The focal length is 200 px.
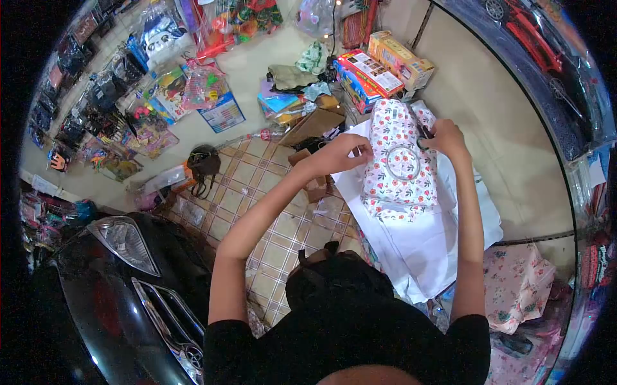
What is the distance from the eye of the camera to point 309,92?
1.009 m

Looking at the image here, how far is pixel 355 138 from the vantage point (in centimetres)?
35.1

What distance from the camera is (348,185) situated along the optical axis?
1.708ft

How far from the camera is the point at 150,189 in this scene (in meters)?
1.205

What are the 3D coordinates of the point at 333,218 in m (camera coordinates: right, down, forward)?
(0.089, 0.206, 1.452)

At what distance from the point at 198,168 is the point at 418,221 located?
1589 mm

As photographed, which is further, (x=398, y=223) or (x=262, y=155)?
(x=262, y=155)

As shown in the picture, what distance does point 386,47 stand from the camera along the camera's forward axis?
40.4cm

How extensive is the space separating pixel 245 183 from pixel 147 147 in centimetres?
87.1

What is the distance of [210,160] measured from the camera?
1455 millimetres

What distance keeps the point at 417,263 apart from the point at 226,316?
0.427m

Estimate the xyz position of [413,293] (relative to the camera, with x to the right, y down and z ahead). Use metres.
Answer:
(0.241, 0.271, 0.429)

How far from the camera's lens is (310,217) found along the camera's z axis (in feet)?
4.688

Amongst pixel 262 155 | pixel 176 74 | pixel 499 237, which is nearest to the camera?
pixel 499 237

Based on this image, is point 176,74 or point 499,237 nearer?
point 499,237

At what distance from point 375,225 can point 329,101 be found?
87.0 centimetres

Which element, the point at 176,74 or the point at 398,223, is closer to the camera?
the point at 398,223

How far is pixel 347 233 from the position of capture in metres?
1.436

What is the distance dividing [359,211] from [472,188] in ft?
0.939

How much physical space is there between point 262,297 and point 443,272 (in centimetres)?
127.4

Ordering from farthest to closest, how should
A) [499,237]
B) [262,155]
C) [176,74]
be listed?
1. [262,155]
2. [176,74]
3. [499,237]

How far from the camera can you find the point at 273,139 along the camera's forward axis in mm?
1556

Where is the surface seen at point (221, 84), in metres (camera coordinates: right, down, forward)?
(-0.551, -0.586, 0.873)
